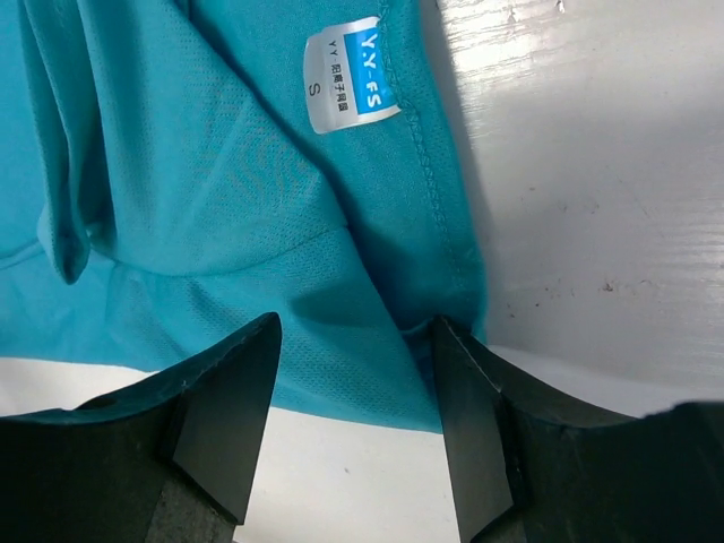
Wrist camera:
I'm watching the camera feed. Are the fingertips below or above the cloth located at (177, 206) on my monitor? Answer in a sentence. In the picture, the fingertips are below the cloth located at (177, 206).
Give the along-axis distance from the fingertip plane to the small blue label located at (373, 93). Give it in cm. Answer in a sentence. That'd be 3.2 centimetres.
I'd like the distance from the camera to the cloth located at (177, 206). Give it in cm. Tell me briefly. Somewhere near 16.3 centimetres.
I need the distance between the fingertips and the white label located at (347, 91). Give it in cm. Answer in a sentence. That's about 7.3 centimetres.
